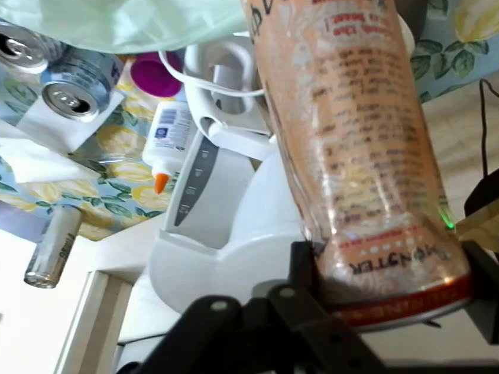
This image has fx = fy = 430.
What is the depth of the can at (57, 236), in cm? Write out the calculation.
Real span: about 15.5 cm
Opposite edges: (38, 286), (69, 206)
Apparent span = sqrt((69 - 38)^2 + (286 - 206)^2) = 86 px
Depth = focal length * real span / apparent span = 430 * 15.5 / 86 = 77.5 cm
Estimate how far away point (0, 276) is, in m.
3.826
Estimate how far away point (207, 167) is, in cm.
36.7
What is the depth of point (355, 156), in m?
0.140
